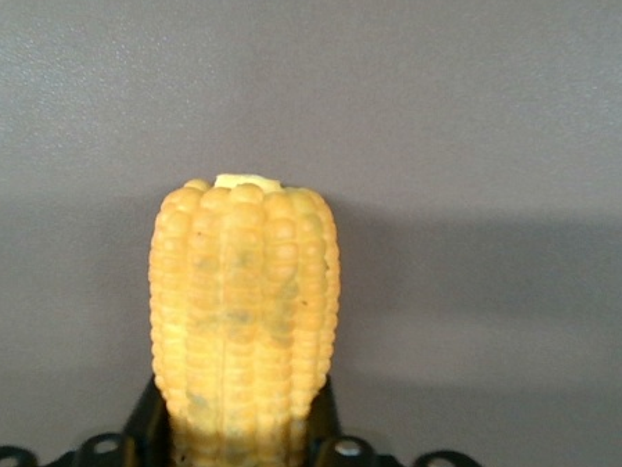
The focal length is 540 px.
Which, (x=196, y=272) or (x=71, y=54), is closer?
(x=196, y=272)

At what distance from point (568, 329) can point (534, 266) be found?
22mm

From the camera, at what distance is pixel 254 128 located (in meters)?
0.158

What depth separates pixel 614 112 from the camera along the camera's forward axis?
159 millimetres

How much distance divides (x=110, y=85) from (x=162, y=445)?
10.3 cm

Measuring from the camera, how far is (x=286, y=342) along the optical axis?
0.132 m

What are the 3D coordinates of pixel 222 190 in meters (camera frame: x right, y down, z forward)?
(-0.022, -0.011, 0.134)

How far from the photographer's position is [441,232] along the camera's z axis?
0.163m

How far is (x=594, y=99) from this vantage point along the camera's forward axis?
15.8 cm

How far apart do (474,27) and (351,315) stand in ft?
0.302

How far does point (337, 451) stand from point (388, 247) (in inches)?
2.56

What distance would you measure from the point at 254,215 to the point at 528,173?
8.5 centimetres

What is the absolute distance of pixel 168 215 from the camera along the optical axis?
5.18 inches

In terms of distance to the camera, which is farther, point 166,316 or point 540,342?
point 540,342

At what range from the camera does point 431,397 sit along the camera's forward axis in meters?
0.169

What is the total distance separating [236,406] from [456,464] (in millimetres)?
52

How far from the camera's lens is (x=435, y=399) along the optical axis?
0.169 metres

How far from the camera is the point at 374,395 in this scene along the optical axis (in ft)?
0.554

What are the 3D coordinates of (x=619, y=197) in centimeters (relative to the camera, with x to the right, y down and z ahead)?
(9.1, -1.1, 16.2)

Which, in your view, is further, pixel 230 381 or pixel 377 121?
pixel 377 121

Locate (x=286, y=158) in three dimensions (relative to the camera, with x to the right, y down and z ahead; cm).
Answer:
(-0.8, -2.2, 15.9)
